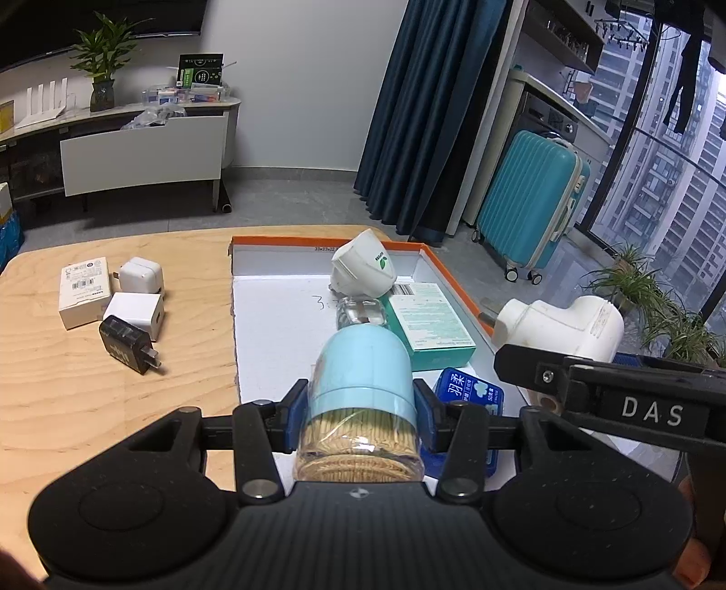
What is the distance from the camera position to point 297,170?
1.64 m

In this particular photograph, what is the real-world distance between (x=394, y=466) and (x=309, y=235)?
16.10 inches

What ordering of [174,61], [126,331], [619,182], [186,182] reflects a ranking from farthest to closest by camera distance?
[619,182], [186,182], [174,61], [126,331]

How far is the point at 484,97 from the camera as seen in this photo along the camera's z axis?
1053 mm

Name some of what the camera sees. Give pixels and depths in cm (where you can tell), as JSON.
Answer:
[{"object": "black charger", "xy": [127, 344], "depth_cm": 21.4}, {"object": "wooden table", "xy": [91, 399], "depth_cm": 20.0}, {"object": "blue tissue pack", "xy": [471, 395]}, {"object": "small white carton", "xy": [84, 291], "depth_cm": 24.7}, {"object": "teal suitcase", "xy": [531, 204], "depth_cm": 121.0}, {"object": "teal carton", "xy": [430, 322], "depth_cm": 31.9}]

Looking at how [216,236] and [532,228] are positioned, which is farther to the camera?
[532,228]

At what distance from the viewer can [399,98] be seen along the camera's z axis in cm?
128.1

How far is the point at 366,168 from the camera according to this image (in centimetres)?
157.4

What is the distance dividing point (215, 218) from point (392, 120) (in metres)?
0.88

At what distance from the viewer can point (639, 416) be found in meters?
0.07

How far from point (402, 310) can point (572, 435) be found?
0.25 metres

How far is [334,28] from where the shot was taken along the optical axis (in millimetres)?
1152

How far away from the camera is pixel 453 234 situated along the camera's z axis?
1552 millimetres

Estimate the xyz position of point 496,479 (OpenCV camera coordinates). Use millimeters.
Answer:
(107, 134, 233)

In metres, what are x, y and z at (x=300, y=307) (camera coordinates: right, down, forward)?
(-0.061, -0.004, 0.339)

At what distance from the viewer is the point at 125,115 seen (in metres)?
0.81

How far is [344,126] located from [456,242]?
818 mm

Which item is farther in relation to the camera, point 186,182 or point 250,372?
point 186,182
